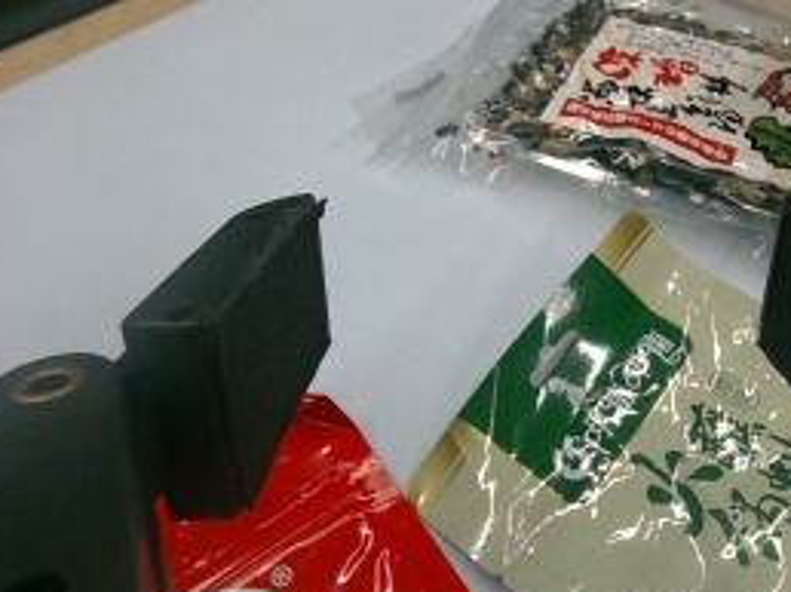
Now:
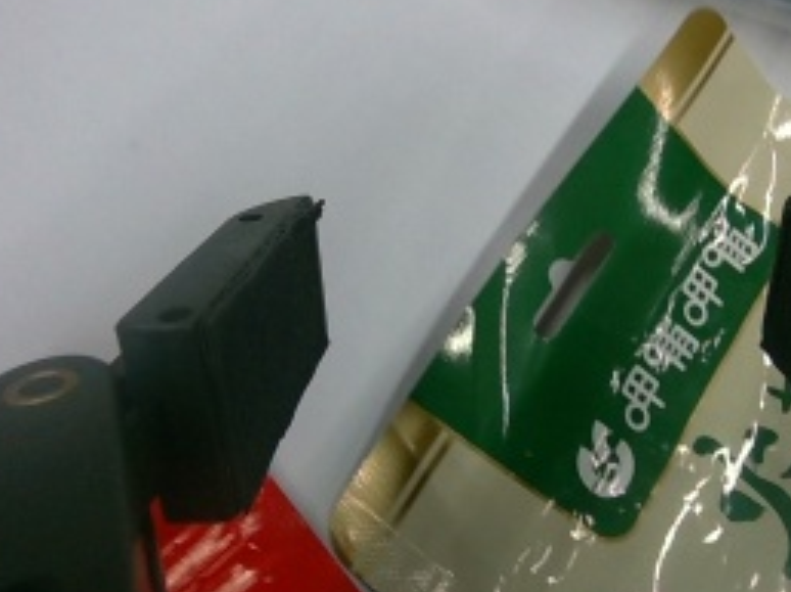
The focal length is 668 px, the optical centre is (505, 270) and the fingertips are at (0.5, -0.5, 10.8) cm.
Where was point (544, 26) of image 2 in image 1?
[550, 229]
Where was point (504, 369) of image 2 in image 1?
[513, 400]
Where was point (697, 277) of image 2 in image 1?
[634, 360]
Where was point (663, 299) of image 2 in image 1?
[612, 370]
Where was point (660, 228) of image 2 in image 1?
[610, 330]
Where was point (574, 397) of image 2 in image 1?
[554, 420]
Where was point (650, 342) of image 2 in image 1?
[603, 395]
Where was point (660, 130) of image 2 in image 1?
[607, 276]
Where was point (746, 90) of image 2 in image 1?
[665, 256]
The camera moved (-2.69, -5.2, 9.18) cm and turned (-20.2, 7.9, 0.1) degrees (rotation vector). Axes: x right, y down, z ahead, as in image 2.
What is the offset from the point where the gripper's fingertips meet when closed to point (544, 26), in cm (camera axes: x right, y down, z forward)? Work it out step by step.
Same point in image 1: (550, 229)
Lens distortion: small
Corrected for the turn = (550, 229) rotated by (20.2, -7.9, -0.1) degrees = (456, -24)
Shift in x = 456 - 544 = -88 px
Pixels from centre = 456 - 505 = -49 px
Depth = (focal length × move right - pixels from centre × move ahead) / shift = (668 × (-2.69) - (-49) × 9.18) / (-88) = (-1796.92 - (-449.82)) / (-88) = -1347.1 / (-88) = 15.3 cm
Right of the camera = (x - centre x) × depth / focal length = (544 - 505) × 15.3 / 668 = 0.9 cm
Down from the camera = (y - centre y) × depth / focal length = (26 - 270) × 15.3 / 668 = -5.6 cm
From the fingertips = (right, down, depth) - fingertips = (0.9, -5.6, 15.3) - (0.5, -0.5, 10.8) = (0.4, -5.1, 4.5) cm
Is that point where the fingertips would close? no
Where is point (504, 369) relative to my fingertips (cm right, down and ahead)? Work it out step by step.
Same point in image 1: (513, 400)
Lens distortion: small
Corrected for the turn = (513, 400) rotated by (20.2, -7.9, -0.1) degrees = (420, 162)
Shift in y = 162 - 369 = -207 px
Pixels from centre = 162 - 270 = -108 px
Depth = (focal length × move down - pixels from centre × move ahead) / shift = (668 × (-5.2) - (-108) × 9.18) / (-207) = (-3473.6 - (-991.44)) / (-207) = -2482.16 / (-207) = 12.0 cm
Right of the camera = (x - centre x) × depth / focal length = (504 - 505) × 12.0 / 668 = 0.0 cm
Down from the camera = (y - centre y) × depth / focal length = (369 - 270) × 12.0 / 668 = 1.8 cm
From the fingertips = (right, down, depth) - fingertips = (0.0, 1.8, 12.0) - (0.5, -0.5, 10.8) = (-0.5, 2.3, 1.2) cm
Is that point where the fingertips would close? no
